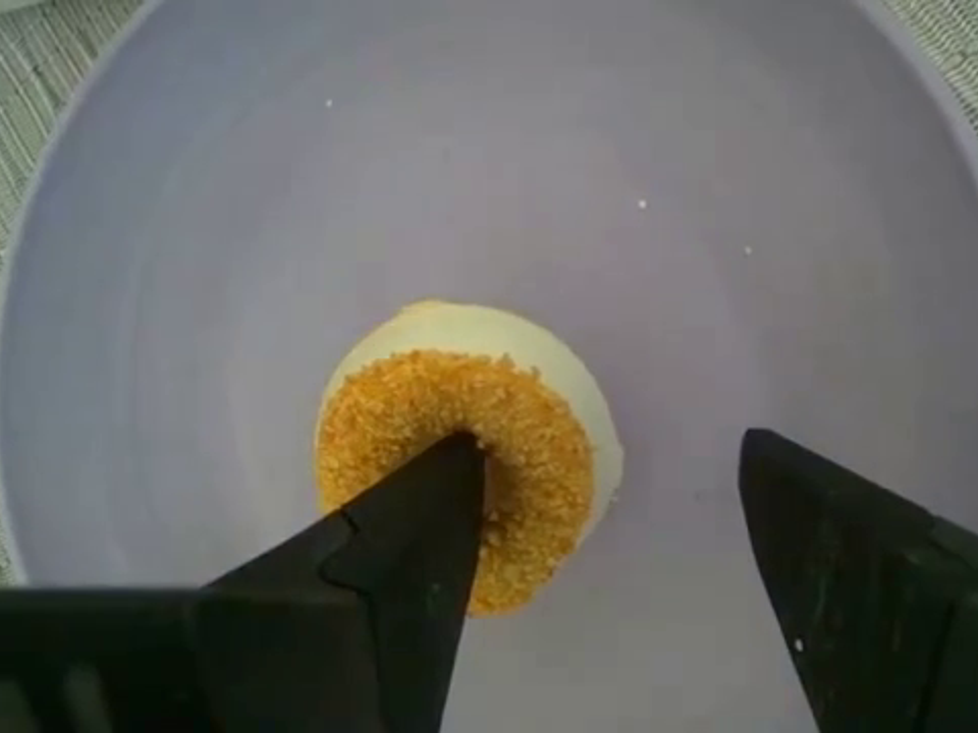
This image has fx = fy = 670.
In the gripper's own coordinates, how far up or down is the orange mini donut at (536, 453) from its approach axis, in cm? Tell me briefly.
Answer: Go 0.8 cm up.
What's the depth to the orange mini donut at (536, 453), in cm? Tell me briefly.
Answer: I'd estimate 10.1 cm.
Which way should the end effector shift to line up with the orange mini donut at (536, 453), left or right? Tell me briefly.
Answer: Looks like left.
